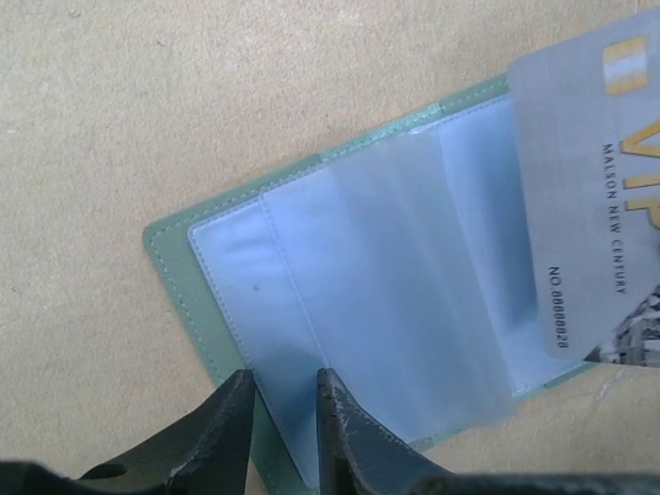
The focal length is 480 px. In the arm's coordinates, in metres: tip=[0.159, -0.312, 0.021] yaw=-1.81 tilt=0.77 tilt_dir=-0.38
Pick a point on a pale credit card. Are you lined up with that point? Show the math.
Pale credit card: at (606, 99)
Spot straight below the gripper: (282, 376)
Error right in the image ≈ 0.072 m
Error up in the image ≈ 0.075 m
Image right, in the arm's axes = (cos(yaw), sin(yaw)) = (cos(-1.81), sin(-1.81)) = (-0.237, -0.972)
Image up, in the arm's axes = (-sin(yaw), cos(yaw)) = (0.972, -0.237)
Move = error right × image right + error up × image up = 0.072 × (-0.237, -0.972) + 0.075 × (0.972, -0.237) = (0.056, -0.088) m
New position = tip + move = (0.159, -0.312) + (0.056, -0.088) = (0.215, -0.400) m
Distance to move = √(0.056² + (-0.088)²) = 0.104 m
Lined up (within 0.02 m)? 0.104 ≥ 0.02, so no
